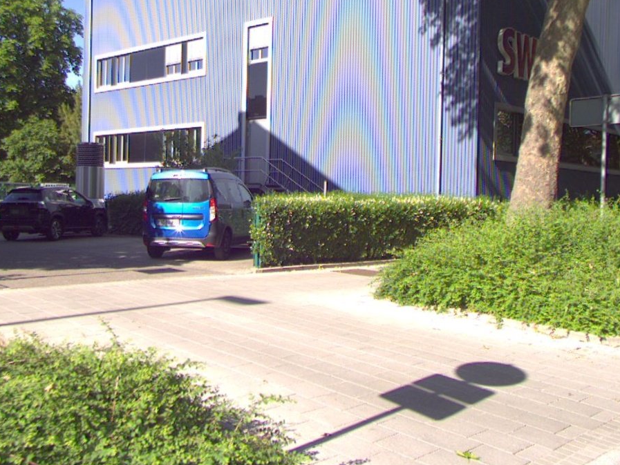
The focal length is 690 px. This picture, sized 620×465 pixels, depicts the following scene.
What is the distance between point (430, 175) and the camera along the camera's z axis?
80.0 ft

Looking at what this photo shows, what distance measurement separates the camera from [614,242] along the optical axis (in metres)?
9.37

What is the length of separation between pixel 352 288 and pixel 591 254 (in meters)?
3.17

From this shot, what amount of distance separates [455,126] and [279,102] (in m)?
7.68

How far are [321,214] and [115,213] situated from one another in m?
12.4

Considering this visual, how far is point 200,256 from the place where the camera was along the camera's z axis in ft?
45.8

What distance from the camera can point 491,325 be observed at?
8273 mm

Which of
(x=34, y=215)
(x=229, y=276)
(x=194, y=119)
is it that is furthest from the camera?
(x=194, y=119)

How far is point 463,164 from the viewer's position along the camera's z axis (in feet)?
77.8

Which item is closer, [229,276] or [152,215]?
[229,276]

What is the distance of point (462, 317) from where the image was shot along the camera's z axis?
342 inches

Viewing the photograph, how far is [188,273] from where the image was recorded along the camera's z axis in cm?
1084

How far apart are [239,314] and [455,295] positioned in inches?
120

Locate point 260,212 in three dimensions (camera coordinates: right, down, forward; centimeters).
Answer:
(-89, -34, 1205)

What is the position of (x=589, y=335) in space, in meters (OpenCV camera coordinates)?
(3.03, 1.08, 8.09)

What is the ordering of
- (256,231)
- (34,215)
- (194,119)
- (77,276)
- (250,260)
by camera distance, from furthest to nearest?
(194,119) → (34,215) → (250,260) → (256,231) → (77,276)

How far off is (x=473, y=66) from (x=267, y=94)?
8978 mm

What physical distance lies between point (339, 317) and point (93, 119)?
102 feet

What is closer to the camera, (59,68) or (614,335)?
(614,335)

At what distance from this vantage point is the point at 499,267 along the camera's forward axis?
919cm

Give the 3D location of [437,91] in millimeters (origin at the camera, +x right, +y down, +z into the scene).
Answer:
(4283, -4669, 24205)

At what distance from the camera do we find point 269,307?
8.32m

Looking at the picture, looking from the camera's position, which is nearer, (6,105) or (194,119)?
(194,119)
